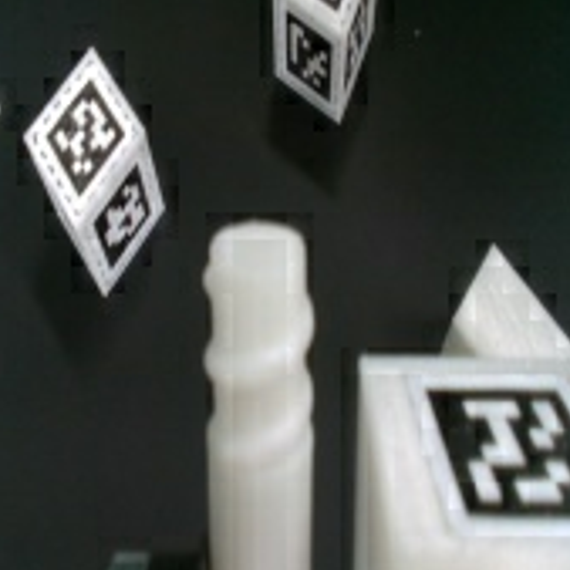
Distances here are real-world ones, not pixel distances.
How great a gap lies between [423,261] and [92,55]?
12.8 cm

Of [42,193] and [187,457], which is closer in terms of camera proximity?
[187,457]

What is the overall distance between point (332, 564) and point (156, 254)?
93mm

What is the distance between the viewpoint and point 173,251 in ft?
0.67

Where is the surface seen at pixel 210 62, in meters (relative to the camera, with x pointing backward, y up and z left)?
(-0.228, 0.053, 0.032)

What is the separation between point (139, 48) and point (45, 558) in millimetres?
123

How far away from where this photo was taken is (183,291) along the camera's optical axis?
201 mm

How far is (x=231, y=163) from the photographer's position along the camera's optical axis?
21.5 centimetres

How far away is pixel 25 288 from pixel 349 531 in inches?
5.20

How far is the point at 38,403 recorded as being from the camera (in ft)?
0.62

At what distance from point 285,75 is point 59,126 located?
8.9cm

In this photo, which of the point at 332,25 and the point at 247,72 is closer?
the point at 332,25

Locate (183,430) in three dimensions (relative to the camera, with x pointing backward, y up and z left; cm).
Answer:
(-18.7, -2.9, 3.6)

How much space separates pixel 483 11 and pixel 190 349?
0.477ft

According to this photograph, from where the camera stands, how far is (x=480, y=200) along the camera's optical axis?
0.679 ft

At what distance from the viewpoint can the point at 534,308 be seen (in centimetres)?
16.4

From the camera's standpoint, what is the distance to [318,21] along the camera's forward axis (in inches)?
7.73

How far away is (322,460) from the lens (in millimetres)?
183

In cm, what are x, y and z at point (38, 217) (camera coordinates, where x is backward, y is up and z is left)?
(-21.0, 1.5, 9.8)

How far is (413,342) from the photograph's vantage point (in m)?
0.19
